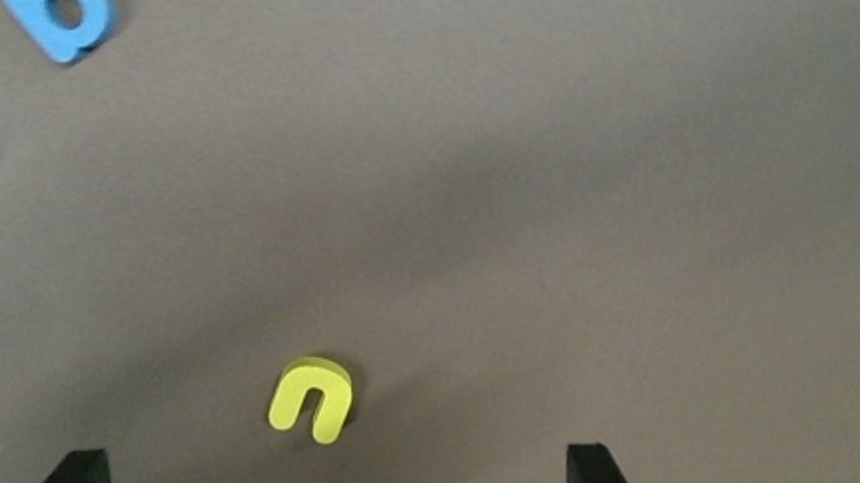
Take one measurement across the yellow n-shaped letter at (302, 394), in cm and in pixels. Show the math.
Actual span ≈ 2.4 cm
Edges: (277, 386), (349, 410)
Span in the image = √((349 − 277)² + (410 − 386)²) = 76 px
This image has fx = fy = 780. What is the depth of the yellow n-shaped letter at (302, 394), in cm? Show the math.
Distance from the camera = focal length × actual span ÷ span in the image = 780 × 2.4 ÷ 76 = 24.6 cm
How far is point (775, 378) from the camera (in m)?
0.256
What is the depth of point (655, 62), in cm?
23.6
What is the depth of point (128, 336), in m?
0.240
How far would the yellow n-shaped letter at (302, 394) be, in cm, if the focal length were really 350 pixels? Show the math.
Distance from the camera = focal length × actual span ÷ span in the image = 350 × 2.4 ÷ 76 = 11.1 cm
